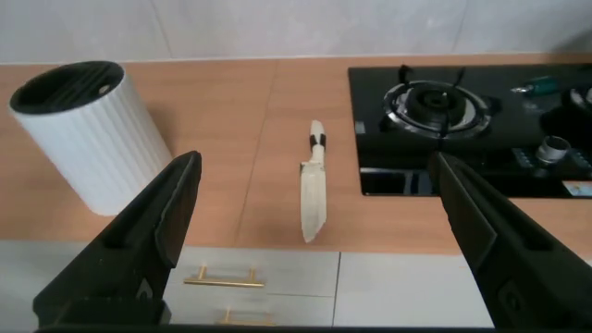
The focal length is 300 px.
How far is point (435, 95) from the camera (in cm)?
60.2
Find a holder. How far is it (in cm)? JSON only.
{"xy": [88, 134], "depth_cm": 38.6}
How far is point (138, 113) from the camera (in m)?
0.451
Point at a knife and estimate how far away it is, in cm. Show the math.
Position in the image: (314, 189)
Opposite edges: (300, 181), (326, 181)
Size in pixels = 326 − 300 = 26 px
Physical size ≈ 4.0 cm
Distance from the camera = focal length × physical size ÷ size in pixels = 300 × 4.0 ÷ 26 = 46.2 cm
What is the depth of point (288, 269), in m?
0.496
